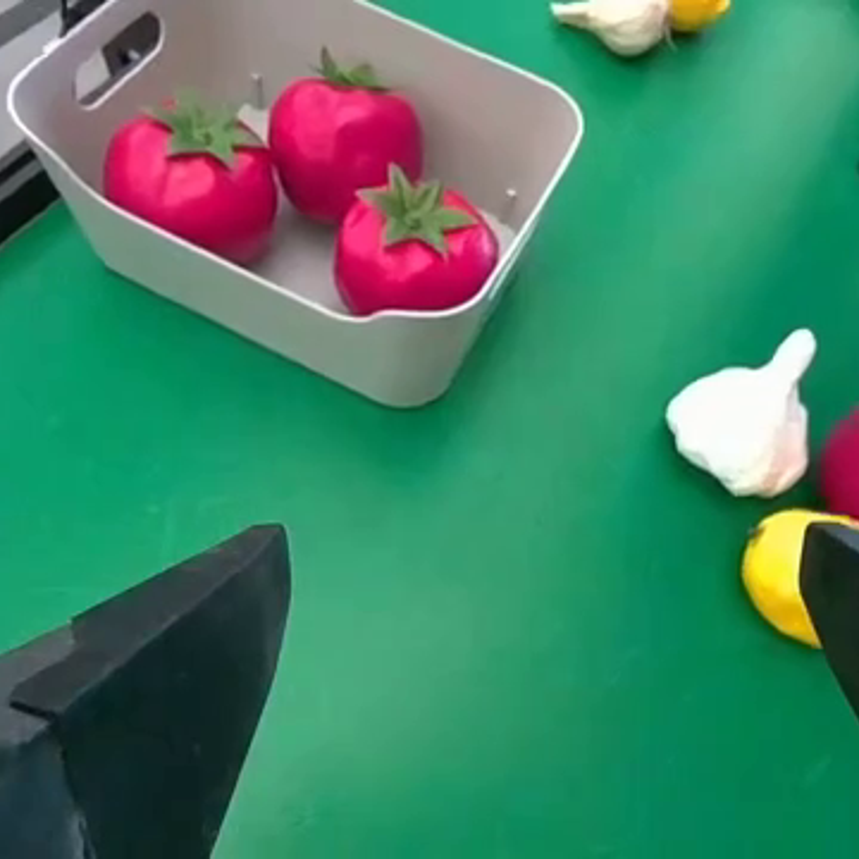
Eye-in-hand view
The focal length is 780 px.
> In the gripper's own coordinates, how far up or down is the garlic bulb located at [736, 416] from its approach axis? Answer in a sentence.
The up/down offset of the garlic bulb located at [736, 416] from the tool axis, in the gripper's own frame, is 4.5 centimetres down.
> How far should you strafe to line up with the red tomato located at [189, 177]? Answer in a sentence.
Lining my fingers up with the red tomato located at [189, 177] takes a sideways move of 12.4 centimetres to the left.
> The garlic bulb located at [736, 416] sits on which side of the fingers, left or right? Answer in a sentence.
To grasp the garlic bulb located at [736, 416], the jaws have to slide right.
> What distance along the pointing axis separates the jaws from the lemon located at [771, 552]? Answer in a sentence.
Measured along the approach axis, the fingertips are short of the lemon located at [771, 552] by 17.0 centimetres.
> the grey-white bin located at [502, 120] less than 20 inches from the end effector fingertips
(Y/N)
Y
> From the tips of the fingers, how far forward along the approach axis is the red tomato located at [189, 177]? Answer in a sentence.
The red tomato located at [189, 177] lies ahead of the gripper tips, along the gripper axis, by 22.5 centimetres.
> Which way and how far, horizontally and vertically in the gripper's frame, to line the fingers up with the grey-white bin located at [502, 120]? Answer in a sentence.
Aligning the claw with the grey-white bin located at [502, 120] in the tool frame takes 0.1 centimetres to the right and 7.1 centimetres up.
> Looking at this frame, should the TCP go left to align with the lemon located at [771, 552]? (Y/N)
N
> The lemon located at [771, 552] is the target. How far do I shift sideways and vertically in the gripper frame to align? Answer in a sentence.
Aligning the claw with the lemon located at [771, 552] in the tool frame takes 10.5 centimetres to the right and 8.8 centimetres down.
